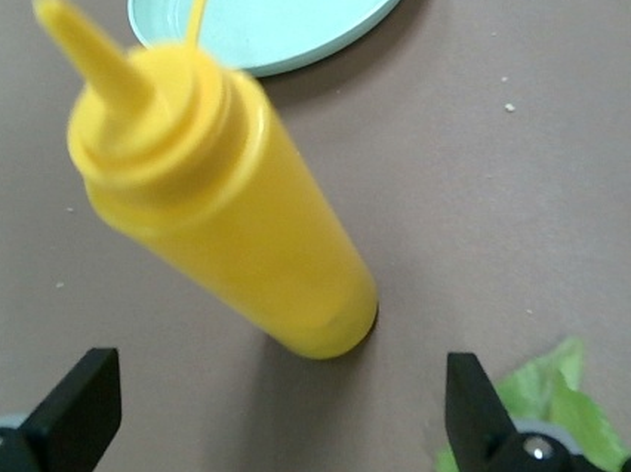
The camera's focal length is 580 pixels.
If a cloth were dragged sideways across the view toward the left, which would be the final one it met, the lettuce or the bottle at (236, 216)? The bottle
In a mirrored, selfie-style preview of this shot, which way from the bottle at (236, 216) is the lettuce: left or right? Left
